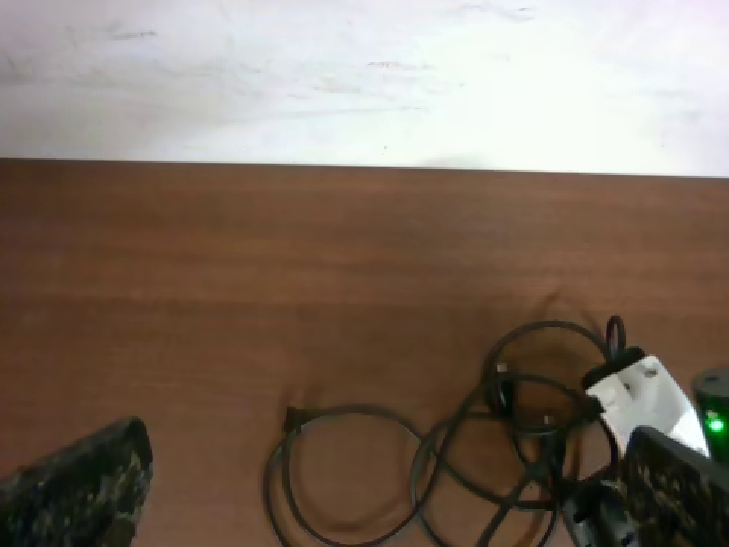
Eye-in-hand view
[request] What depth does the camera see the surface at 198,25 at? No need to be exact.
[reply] 35 cm.
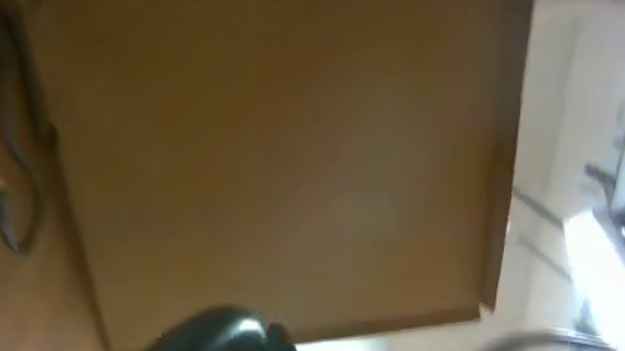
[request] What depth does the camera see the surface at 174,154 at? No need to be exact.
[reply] 81 cm.
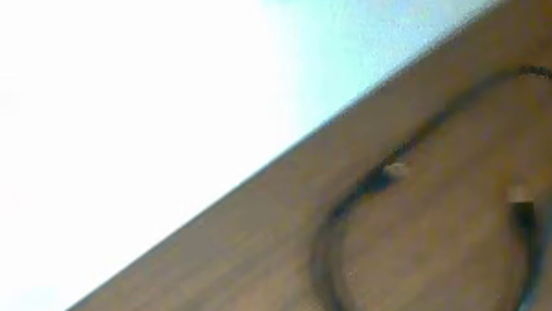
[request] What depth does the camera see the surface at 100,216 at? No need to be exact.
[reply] 39 cm.
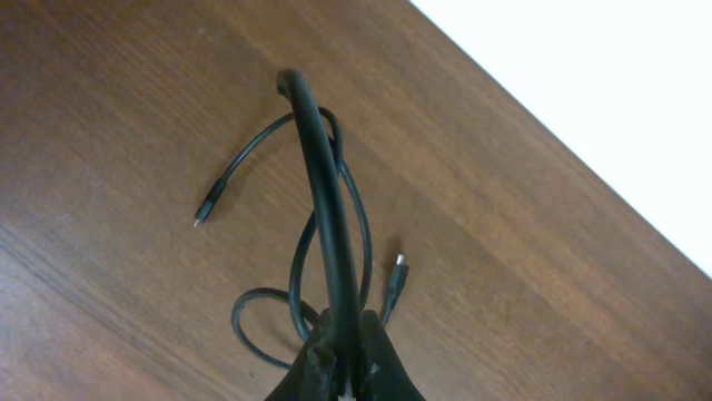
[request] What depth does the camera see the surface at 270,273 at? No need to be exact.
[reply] 32 cm.
